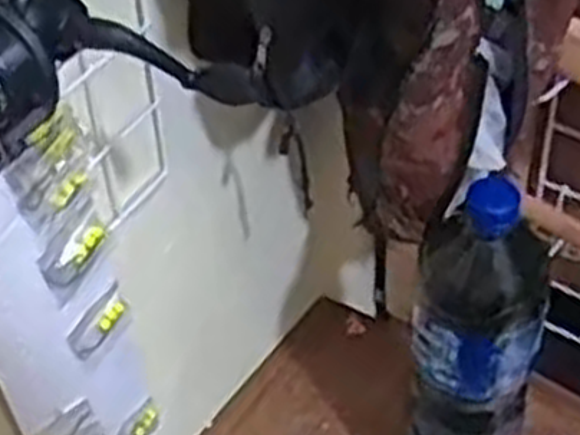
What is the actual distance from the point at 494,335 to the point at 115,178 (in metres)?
0.254

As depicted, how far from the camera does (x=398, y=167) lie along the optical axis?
739 millimetres

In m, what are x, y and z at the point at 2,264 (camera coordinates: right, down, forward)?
(-0.154, 0.025, 0.591)

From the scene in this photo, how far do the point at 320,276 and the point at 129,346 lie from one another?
0.988 feet

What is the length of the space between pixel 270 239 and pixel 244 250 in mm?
28

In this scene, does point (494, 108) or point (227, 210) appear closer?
point (494, 108)

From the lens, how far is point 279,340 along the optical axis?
964 millimetres

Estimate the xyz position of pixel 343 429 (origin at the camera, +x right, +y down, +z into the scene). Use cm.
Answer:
(4.4, 17.6, 92.4)

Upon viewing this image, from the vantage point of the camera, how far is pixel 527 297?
2.299 ft

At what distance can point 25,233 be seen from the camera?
0.592 meters

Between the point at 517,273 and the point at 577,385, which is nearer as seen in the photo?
the point at 517,273

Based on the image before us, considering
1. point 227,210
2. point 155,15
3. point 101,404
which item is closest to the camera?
point 155,15

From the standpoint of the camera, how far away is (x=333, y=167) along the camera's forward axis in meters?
0.927

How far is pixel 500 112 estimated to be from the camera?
71.3 cm

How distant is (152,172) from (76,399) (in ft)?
0.506

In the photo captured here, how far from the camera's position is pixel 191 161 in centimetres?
75.7

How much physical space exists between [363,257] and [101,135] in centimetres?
46.7

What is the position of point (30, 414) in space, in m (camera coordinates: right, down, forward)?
(-0.160, 0.122, 0.682)

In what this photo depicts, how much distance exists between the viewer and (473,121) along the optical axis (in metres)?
0.708

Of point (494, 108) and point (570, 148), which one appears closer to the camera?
point (494, 108)

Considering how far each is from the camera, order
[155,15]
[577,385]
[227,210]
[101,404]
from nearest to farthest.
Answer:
[155,15] → [101,404] → [227,210] → [577,385]

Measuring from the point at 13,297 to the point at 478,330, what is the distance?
0.283 m

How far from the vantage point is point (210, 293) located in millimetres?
839
